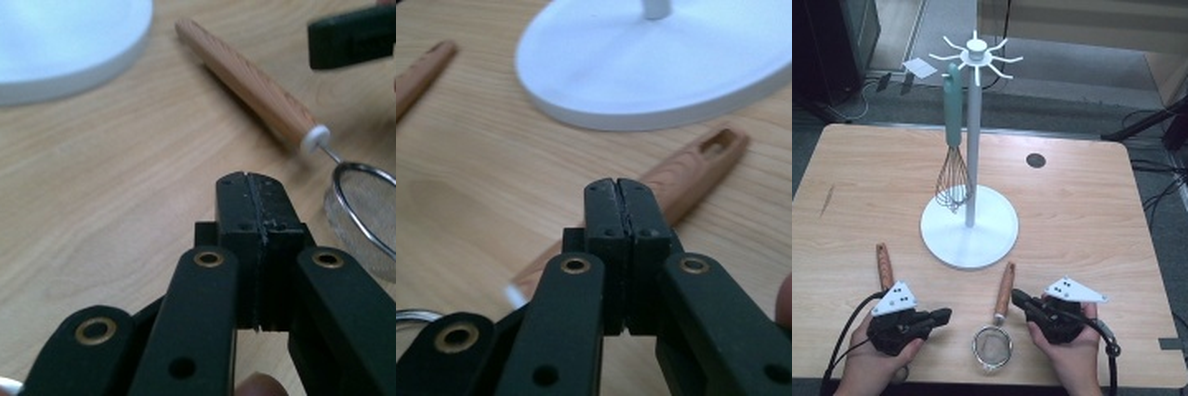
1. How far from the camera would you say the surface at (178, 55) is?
22.6 cm.
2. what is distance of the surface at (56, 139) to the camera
16.1 cm.
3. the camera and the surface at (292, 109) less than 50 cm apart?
Yes.
